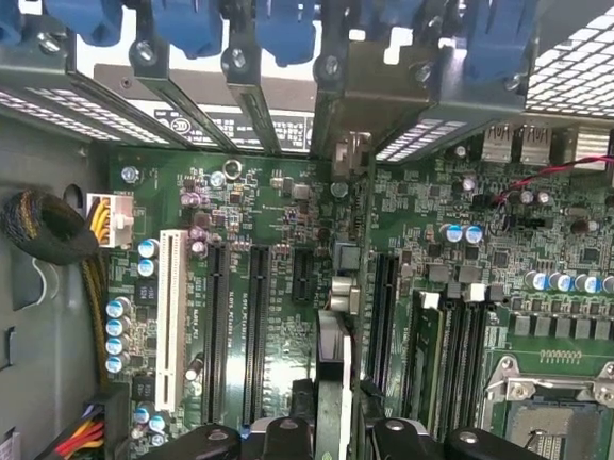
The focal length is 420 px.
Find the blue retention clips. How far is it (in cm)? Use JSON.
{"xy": [282, 27], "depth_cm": 8.1}
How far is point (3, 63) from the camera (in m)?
0.09
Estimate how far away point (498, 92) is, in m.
0.09
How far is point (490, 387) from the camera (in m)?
0.21
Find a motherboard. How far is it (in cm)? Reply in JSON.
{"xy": [282, 213], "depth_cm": 20.3}
